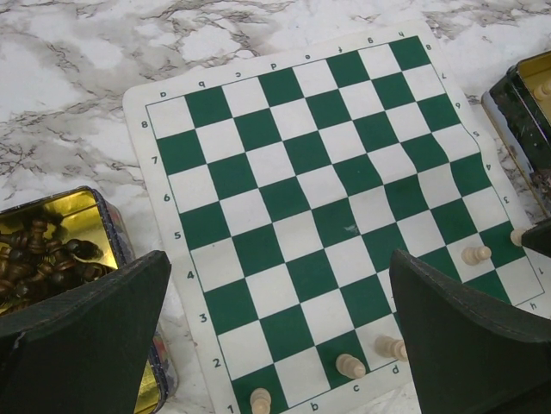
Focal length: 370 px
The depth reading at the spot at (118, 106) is 356 mm.
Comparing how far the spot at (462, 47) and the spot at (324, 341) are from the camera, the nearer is the spot at (324, 341).
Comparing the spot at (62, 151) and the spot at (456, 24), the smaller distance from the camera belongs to the spot at (62, 151).
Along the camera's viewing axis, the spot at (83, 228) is 319 mm out.
